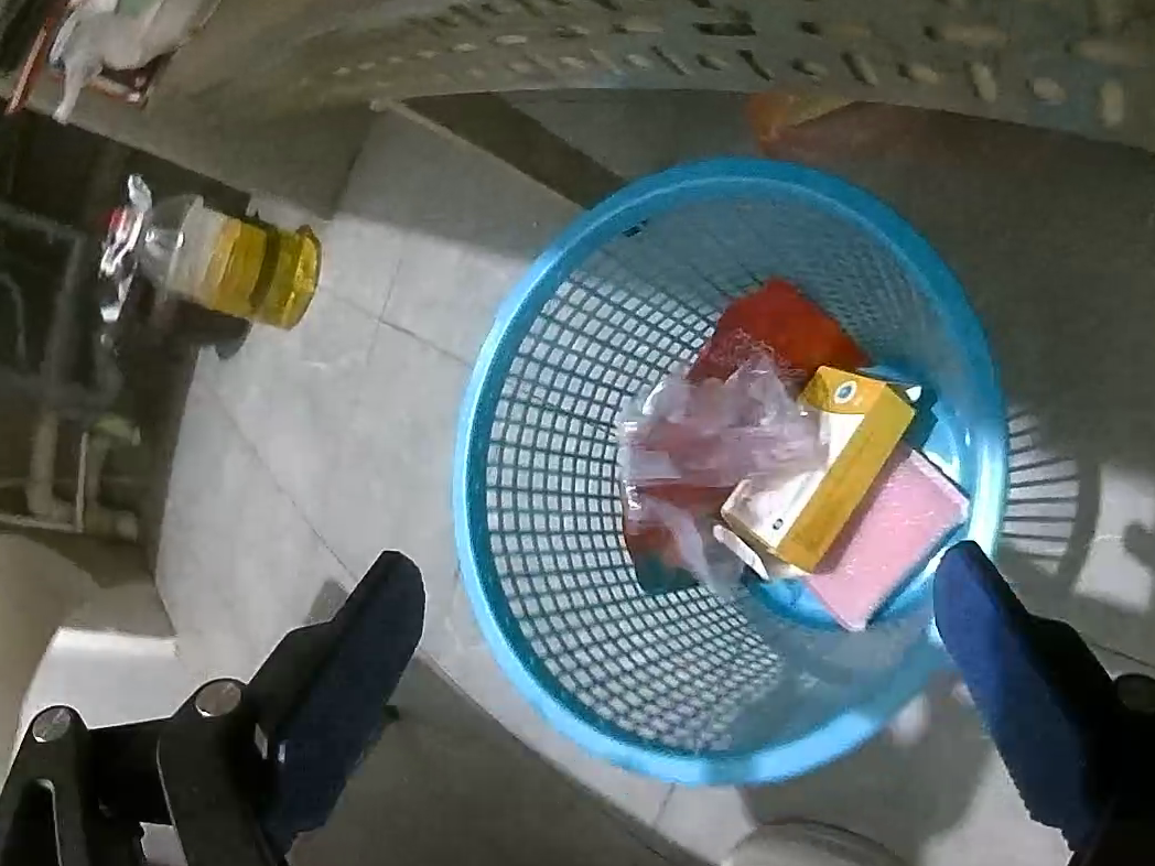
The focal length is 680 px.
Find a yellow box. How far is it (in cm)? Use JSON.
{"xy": [794, 520], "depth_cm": 34.2}
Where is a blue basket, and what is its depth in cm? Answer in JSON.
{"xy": [695, 689], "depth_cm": 30.2}
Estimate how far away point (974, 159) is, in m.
0.400
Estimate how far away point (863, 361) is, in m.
0.376
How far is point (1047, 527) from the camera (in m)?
0.335
